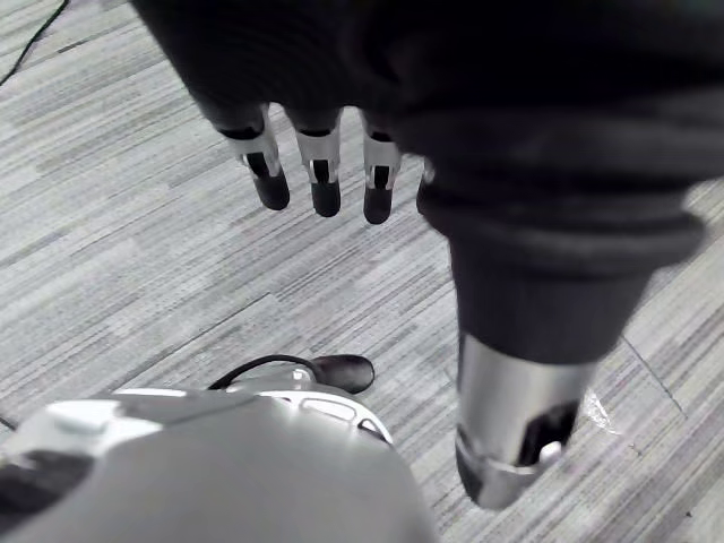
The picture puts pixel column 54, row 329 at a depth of 20.6 in.
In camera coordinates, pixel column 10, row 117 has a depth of 23.4 in.
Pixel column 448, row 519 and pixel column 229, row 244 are 21.6 in apart.
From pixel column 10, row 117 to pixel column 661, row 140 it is 35.9 in.
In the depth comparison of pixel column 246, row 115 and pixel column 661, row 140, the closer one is pixel column 661, row 140.
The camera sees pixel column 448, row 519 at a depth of 19.9 in.
